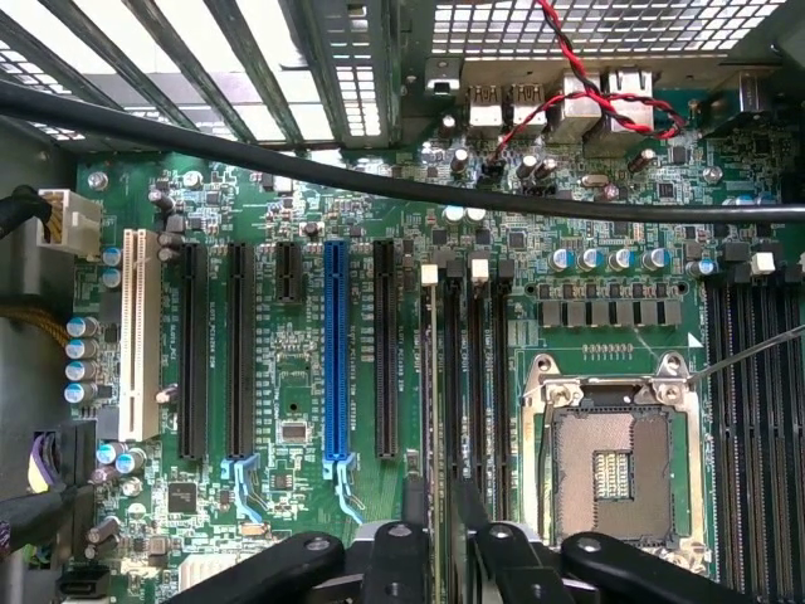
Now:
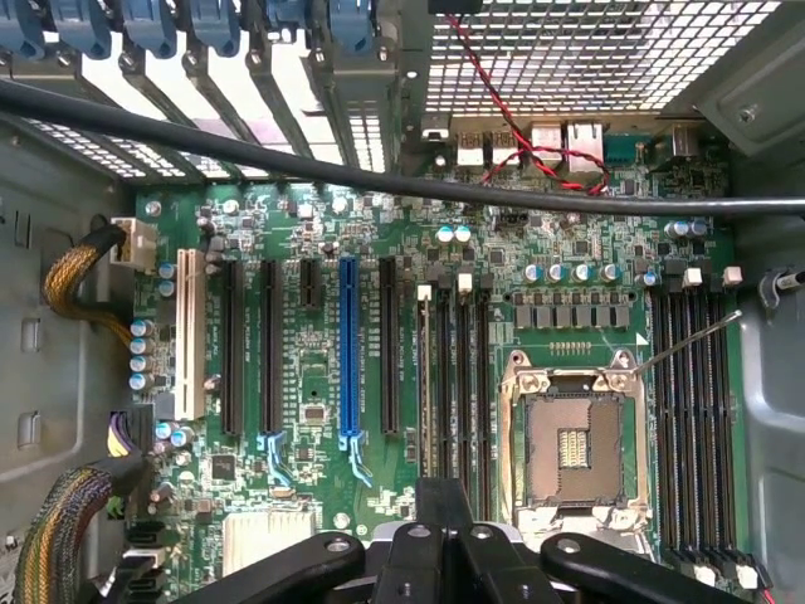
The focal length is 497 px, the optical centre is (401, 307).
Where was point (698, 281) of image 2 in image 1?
[770, 268]
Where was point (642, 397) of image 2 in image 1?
[696, 411]
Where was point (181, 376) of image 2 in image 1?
[127, 387]
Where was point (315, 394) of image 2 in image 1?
[294, 408]
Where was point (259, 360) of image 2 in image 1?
[226, 366]
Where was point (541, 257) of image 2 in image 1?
[571, 240]
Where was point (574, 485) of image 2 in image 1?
[613, 520]
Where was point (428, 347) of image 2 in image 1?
[434, 351]
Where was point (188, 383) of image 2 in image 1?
[135, 395]
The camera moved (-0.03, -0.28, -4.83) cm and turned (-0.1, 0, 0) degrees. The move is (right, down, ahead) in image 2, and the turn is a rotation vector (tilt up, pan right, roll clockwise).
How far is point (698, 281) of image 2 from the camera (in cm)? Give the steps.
Same point in image 1: (770, 268)
Lens distortion: small
With the camera's turn undone = (770, 268) rotated by (0.1, 0, 0) degrees = (770, 267)
Parallax in x = 770 - 698 = 72 px
Pixels from centre = 770 - 401 = 369 px
Depth = (focal length · move right - pixels from centre · move ahead) / parallax = (497 · (-0.03) - 369 · (-4.83)) / 72 = (-14.91 - (-1782.27)) / 72 = 1767.36 / 72 = 24.5 cm
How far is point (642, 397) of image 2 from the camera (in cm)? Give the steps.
Same point in image 1: (696, 411)
Lens distortion: small
With the camera's turn undone = (696, 411) rotated by (0.1, 0, 0) degrees = (696, 410)
Parallax in x = 696 - 642 = 54 px
Pixels from centre = 696 - 401 = 295 px
Depth = (focal length · move right - pixels from centre · move ahead) / parallax = (497 · (-0.03) - 295 · (-4.83)) / 54 = (-14.91 - (-1424.85)) / 54 = 1409.94 / 54 = 26.1 cm
